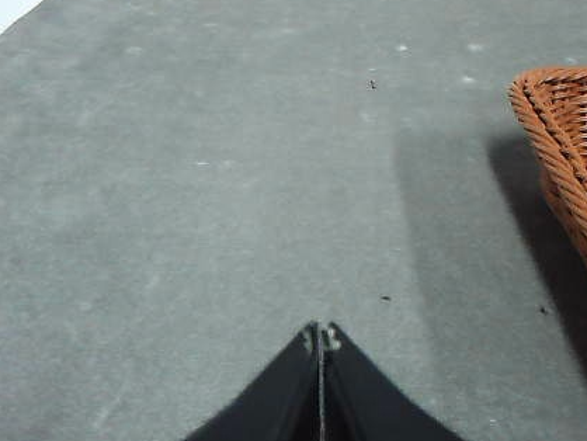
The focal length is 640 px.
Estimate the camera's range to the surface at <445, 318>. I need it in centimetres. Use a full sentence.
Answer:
From the lens, the surface at <445, 318> is about 29.1 centimetres away.
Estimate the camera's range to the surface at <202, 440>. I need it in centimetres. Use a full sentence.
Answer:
From the lens, the surface at <202, 440> is about 8.5 centimetres away.
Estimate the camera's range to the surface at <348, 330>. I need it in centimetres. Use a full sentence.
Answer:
From the lens, the surface at <348, 330> is about 28.6 centimetres away.
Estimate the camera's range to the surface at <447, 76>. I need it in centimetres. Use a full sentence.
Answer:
From the lens, the surface at <447, 76> is about 50.7 centimetres away.
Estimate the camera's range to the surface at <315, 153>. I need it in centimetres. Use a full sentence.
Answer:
From the lens, the surface at <315, 153> is about 41.3 centimetres away.
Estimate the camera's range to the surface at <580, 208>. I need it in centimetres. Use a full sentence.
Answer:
From the lens, the surface at <580, 208> is about 25.3 centimetres away.
